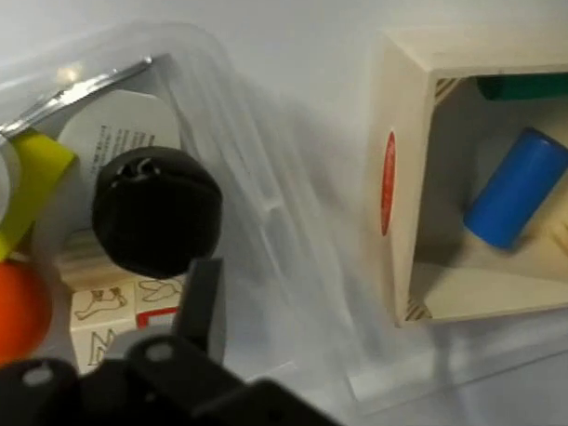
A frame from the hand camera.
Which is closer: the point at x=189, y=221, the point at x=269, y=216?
point at x=189, y=221
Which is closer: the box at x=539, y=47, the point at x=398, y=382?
box at x=539, y=47
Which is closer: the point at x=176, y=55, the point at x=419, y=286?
point at x=176, y=55
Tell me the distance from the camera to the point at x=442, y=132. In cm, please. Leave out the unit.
35.5
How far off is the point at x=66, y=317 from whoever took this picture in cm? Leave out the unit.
35.1
